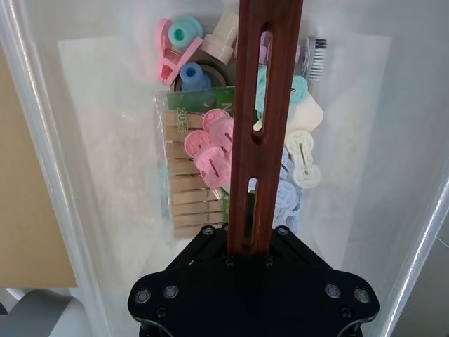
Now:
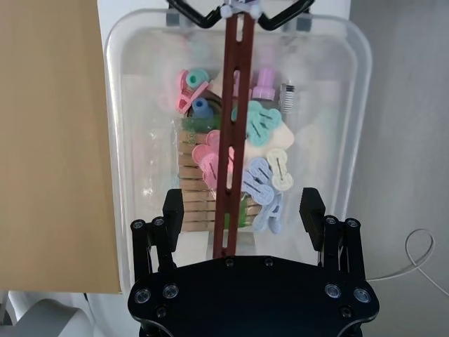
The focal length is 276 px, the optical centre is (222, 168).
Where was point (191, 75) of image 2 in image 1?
[176, 28]
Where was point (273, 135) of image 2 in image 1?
[295, 112]
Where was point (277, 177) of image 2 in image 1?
[300, 170]
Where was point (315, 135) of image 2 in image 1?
[350, 110]
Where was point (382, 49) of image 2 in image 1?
out of view
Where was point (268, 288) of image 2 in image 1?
on the gripper
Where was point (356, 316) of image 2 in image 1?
on the gripper
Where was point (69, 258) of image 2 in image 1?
[52, 256]
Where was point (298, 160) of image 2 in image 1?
[325, 143]
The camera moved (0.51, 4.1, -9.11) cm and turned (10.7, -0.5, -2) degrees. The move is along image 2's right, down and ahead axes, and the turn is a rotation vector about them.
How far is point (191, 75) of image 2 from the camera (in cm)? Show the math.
Match in image 1: (176, 28)
Lens distortion: small
With the camera's turn undone = (176, 28) rotated by (-10.7, 0.5, 2) degrees = (185, 87)
Parallax in y = 87 - 75 = 12 px
Pixels from centre = 87 - 168 = -81 px
Depth = (focal length × move down - pixels from centre × move ahead) / parallax = (276 × 4.1 - (-81) × (-9.11)) / 12 = (1131.6 - 737.91) / 12 = 393.69 / 12 = 32.8 cm
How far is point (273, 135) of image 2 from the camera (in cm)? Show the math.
Match in image 1: (295, 112)
Lens distortion: small
With the camera's turn undone = (295, 112) rotated by (-10.7, 0.5, 2) degrees = (297, 167)
Parallax in y = 167 - 135 = 32 px
Pixels from centre = 167 - 168 = -1 px
Depth = (focal length × move down - pixels from centre × move ahead) / parallax = (276 × 4.1 - (-1) × (-9.11)) / 32 = (1131.6 - 9.11) / 32 = 1122.49 / 32 = 35.1 cm
